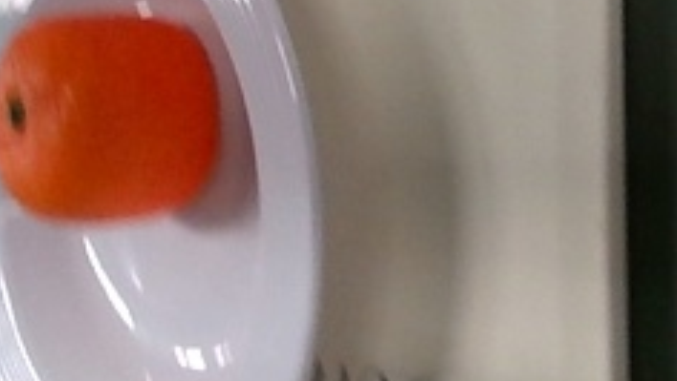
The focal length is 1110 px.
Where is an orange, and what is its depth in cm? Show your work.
Location: (101, 104)
Edge pixels: (103, 15), (103, 219)
Size in pixels = 219 - 15 = 204 px
Real size ≈ 6.2 cm
Depth = focal length × real size / size in pixels = 1110 × 6.2 / 204 = 33.7 cm
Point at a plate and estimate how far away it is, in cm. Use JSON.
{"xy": [136, 342], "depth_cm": 40.0}
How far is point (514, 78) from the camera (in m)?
0.280
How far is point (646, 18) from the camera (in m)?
0.256
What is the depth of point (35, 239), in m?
0.438
